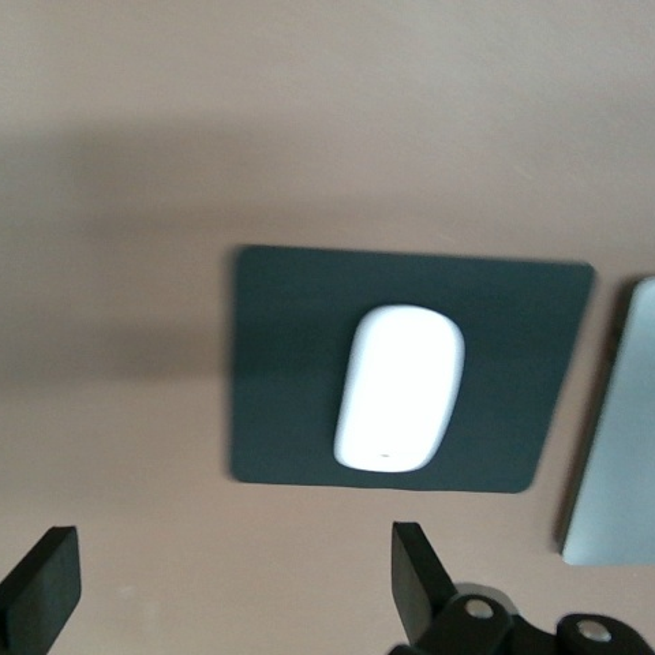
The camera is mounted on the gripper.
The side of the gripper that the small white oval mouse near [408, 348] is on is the right.
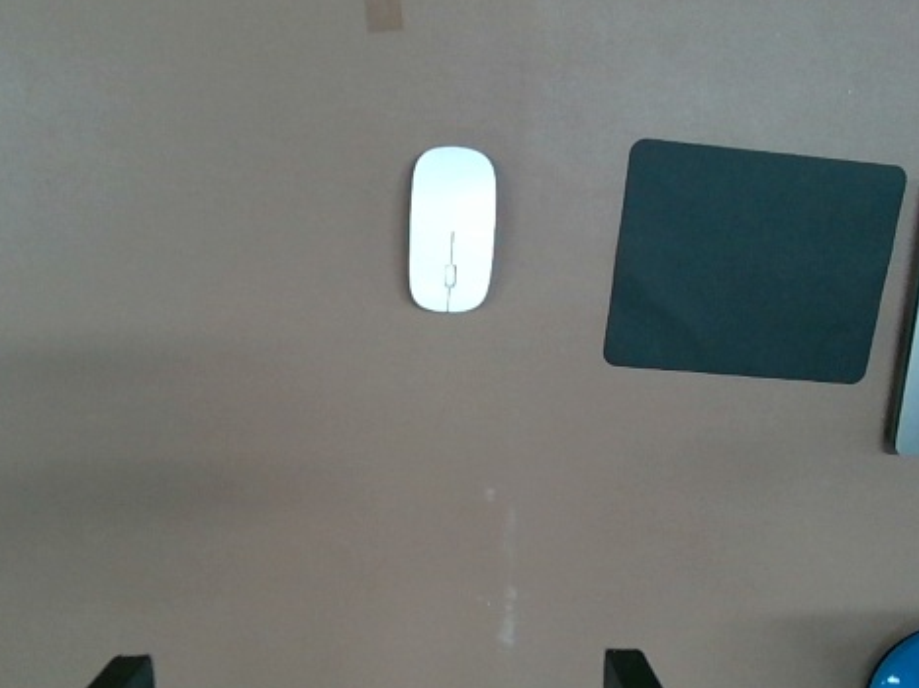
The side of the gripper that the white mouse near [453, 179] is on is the right.
